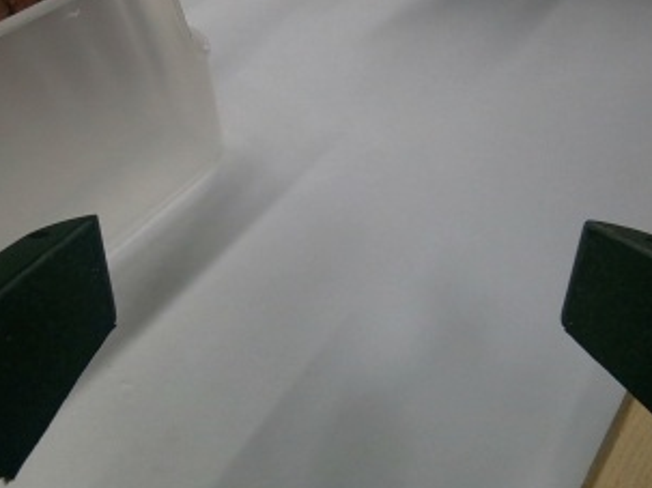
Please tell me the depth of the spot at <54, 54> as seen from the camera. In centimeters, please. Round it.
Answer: It's 13 cm away.
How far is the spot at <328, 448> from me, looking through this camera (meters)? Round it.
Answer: Maybe 0.14 m.
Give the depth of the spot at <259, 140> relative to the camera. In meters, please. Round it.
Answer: Approximately 0.22 m.
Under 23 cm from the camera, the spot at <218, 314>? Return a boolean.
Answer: true
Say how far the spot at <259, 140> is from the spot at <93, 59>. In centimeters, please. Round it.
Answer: It's about 9 cm.
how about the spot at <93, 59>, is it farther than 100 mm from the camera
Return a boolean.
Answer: true
